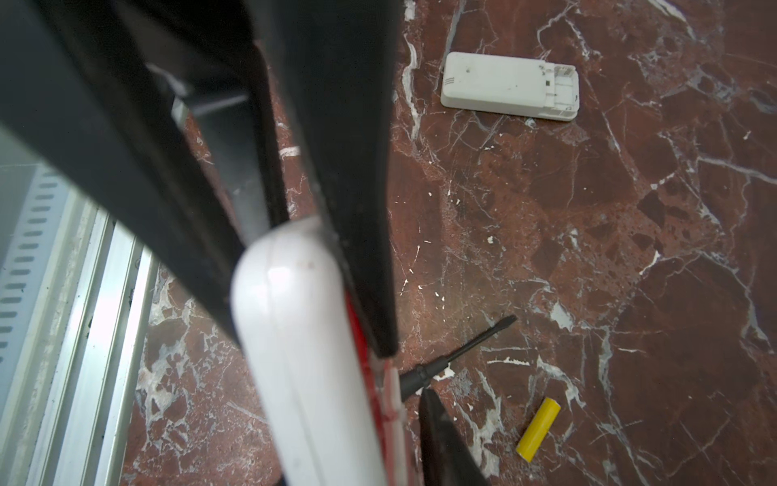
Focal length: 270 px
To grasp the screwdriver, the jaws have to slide right.
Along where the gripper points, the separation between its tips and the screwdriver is three inches.
